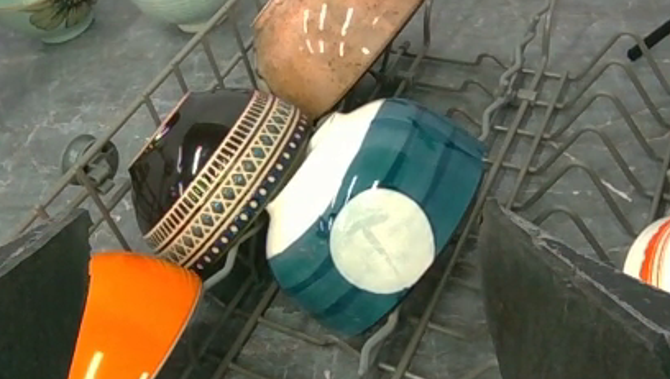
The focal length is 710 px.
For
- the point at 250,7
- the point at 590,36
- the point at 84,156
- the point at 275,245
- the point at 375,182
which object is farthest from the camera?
the point at 250,7

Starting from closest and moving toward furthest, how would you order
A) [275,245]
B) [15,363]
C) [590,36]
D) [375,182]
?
[15,363], [375,182], [275,245], [590,36]

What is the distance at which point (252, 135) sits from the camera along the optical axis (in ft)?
1.108

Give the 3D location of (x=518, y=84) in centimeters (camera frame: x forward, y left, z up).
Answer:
(47.0, -11.9, 6.9)

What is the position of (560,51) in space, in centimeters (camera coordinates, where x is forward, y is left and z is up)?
(48.5, -15.2, 9.4)

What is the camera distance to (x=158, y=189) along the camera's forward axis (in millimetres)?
343

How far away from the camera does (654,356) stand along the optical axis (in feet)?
0.269

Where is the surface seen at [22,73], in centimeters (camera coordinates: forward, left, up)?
(60.9, 27.9, 10.4)

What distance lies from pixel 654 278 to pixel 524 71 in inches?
9.34

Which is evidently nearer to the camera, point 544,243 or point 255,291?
point 544,243

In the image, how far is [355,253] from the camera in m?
0.285

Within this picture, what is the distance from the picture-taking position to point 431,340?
1.166 feet

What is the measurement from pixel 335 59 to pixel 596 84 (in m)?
0.182

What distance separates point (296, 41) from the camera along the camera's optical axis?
0.384 m

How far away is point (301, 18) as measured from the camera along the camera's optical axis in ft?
1.259

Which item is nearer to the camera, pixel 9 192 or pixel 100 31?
pixel 9 192

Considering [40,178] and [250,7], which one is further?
[250,7]

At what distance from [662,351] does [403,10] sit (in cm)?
31.7

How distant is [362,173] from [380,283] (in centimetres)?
4.4

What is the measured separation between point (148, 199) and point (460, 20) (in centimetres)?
29.4

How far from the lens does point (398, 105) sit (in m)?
0.316

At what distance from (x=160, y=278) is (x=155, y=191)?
0.176 ft

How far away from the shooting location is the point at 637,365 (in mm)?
85
